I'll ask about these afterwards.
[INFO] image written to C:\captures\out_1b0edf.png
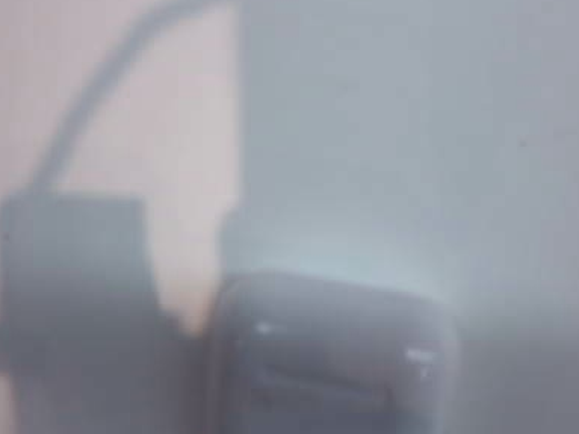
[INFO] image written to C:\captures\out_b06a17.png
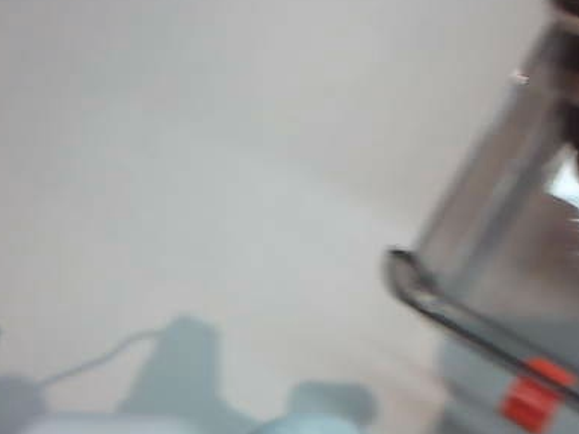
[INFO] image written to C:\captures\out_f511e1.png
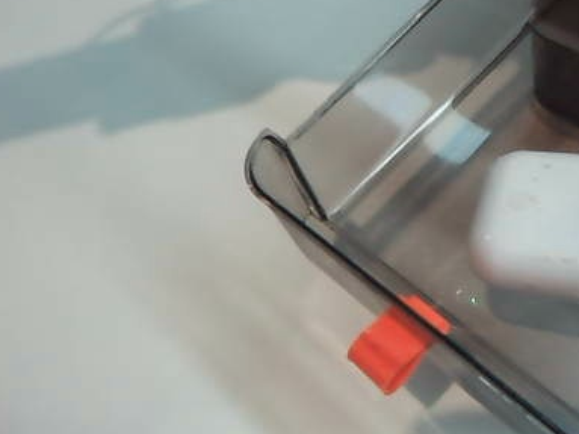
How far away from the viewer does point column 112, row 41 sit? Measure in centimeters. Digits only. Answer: 40.9
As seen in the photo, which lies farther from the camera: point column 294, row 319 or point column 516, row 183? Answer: point column 294, row 319
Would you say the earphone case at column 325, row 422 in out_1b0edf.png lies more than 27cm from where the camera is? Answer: no
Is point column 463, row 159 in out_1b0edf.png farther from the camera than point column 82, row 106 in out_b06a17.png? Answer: no
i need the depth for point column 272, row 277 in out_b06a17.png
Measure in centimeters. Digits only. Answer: 37.7
